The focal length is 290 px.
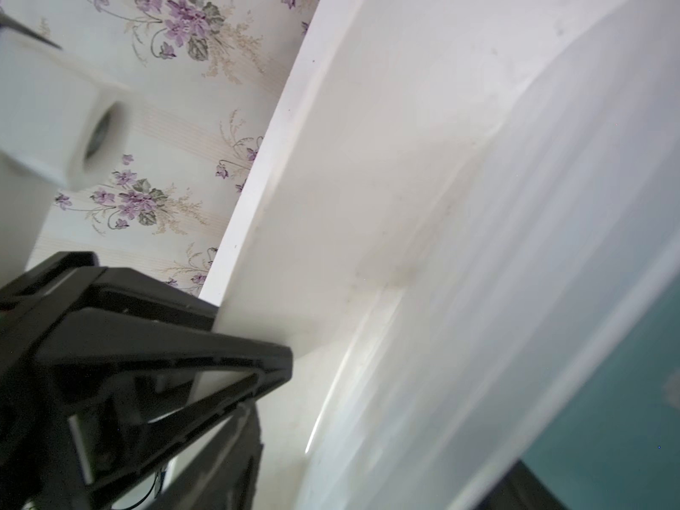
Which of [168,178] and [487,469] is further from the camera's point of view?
[168,178]

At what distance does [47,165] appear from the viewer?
8.5cm

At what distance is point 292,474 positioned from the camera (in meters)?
0.17

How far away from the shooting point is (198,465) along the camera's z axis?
0.07 metres

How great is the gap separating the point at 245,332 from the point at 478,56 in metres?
0.13

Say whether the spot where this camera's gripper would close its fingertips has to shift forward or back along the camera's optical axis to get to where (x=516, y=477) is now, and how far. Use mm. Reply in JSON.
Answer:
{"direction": "back", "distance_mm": 32}

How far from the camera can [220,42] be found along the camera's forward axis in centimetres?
35.9

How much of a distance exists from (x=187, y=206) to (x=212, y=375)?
1.320ft

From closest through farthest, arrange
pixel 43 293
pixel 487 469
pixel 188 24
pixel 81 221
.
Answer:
pixel 487 469 → pixel 43 293 → pixel 188 24 → pixel 81 221

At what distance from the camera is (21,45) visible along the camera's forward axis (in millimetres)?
77

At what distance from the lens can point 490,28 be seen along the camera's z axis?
92 millimetres

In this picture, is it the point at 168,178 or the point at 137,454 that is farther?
the point at 168,178

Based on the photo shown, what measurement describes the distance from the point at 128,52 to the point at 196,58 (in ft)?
0.23

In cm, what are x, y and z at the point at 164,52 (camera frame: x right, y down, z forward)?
(-20.8, -22.4, 34.5)

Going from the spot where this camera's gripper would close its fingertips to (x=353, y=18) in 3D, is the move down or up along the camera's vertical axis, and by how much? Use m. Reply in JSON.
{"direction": "up", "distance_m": 0.113}

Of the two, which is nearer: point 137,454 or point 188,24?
point 137,454

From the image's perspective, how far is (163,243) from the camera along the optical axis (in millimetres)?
470

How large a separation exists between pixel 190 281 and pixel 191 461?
0.51 metres

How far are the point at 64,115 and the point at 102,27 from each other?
0.35 m

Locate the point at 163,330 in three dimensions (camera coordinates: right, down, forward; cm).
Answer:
(-6.5, 2.6, 10.7)

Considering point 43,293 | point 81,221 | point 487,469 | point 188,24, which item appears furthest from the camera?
point 81,221

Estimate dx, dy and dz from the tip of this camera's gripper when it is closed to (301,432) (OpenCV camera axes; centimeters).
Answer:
(-2.5, 4.3, 6.8)

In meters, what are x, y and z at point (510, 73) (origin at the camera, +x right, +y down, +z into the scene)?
(0.058, -0.058, 0.096)

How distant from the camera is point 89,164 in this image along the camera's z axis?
0.09 m

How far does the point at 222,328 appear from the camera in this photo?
0.12 meters

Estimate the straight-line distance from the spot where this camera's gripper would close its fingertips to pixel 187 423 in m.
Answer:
0.07

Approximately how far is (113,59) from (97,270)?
33.8 cm
